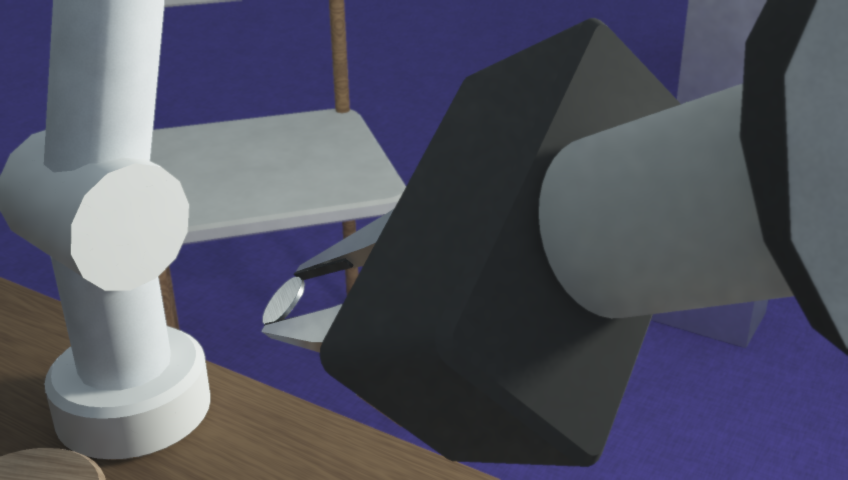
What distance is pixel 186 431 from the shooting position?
0.52m

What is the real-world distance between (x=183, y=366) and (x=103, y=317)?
0.06 m

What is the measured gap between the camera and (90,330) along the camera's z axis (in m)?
0.49

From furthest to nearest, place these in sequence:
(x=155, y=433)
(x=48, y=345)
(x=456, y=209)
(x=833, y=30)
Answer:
(x=48, y=345) → (x=155, y=433) → (x=456, y=209) → (x=833, y=30)

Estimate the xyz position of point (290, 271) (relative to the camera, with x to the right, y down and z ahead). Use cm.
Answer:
(-30.9, 7.3, 225.4)

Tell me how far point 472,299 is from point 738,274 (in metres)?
0.06

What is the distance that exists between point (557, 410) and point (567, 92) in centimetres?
8.3

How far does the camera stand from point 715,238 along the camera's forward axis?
20.1 centimetres

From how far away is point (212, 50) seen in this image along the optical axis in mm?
3694

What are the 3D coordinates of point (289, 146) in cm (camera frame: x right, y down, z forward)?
(-23.9, -16.6, 173.5)

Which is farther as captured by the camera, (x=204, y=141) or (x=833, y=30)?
(x=204, y=141)

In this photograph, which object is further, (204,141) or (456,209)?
(204,141)

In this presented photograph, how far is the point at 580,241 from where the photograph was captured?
229mm

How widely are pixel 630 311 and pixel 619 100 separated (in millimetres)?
64

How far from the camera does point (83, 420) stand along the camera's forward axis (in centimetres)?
49.8

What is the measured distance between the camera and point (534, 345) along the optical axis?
0.776 ft

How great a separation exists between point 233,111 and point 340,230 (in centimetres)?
91.0

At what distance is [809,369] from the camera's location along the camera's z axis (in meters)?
1.90

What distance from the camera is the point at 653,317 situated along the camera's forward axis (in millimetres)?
2048

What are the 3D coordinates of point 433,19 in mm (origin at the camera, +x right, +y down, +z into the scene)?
(39, -908, 4016)

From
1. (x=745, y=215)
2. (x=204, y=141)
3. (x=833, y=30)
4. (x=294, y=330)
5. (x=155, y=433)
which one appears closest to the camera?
(x=833, y=30)

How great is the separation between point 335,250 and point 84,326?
179 mm
